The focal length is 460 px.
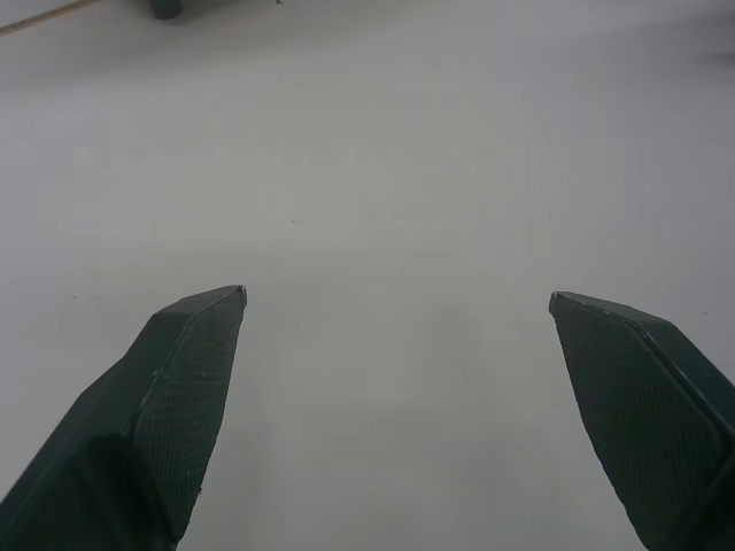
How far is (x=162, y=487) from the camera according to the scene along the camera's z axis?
0.204ft

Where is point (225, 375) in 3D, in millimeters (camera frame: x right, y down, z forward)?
(-27, 19, 87)

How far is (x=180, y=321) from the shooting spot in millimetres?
72

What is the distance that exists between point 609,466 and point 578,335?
2.5 cm

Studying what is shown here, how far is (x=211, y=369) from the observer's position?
0.079 meters

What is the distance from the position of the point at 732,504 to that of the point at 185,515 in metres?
0.075

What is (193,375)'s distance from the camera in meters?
0.071

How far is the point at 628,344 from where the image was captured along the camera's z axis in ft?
0.239

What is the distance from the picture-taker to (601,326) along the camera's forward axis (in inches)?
3.16

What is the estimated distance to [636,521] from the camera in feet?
0.229

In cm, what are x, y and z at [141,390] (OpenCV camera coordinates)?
(-3.0, 1.5, 6.0)

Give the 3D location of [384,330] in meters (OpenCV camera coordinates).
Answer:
(0.005, 0.017, 0.143)

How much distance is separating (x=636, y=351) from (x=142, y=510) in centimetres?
7.7

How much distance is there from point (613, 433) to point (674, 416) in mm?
15

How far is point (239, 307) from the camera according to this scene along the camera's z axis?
0.321 feet

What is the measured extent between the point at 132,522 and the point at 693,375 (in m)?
0.080

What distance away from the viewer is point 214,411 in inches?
3.16
